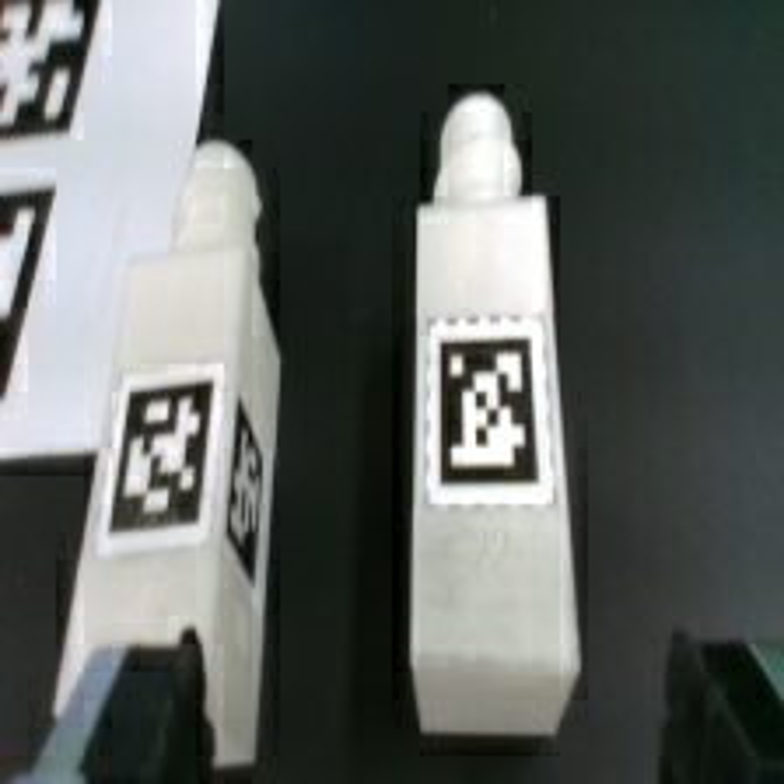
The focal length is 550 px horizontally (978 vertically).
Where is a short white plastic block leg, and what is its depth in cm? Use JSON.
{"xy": [495, 617], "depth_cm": 10.3}
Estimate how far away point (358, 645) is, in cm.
13.5
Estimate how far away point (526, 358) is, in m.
0.119
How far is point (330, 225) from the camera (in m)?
0.175
